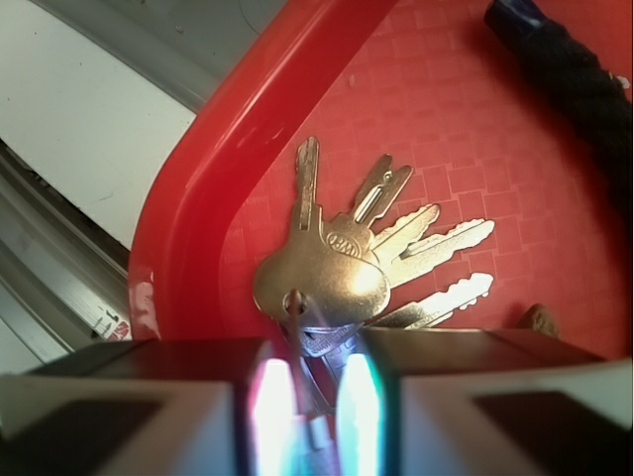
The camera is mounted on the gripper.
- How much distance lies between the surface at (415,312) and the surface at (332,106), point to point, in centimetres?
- approx. 6cm
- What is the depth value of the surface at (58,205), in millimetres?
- approx. 101mm
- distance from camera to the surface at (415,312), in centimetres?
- approx. 9cm
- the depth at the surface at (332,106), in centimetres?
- approx. 9cm
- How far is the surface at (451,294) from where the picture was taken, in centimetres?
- approx. 9cm
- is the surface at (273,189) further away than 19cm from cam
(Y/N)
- N
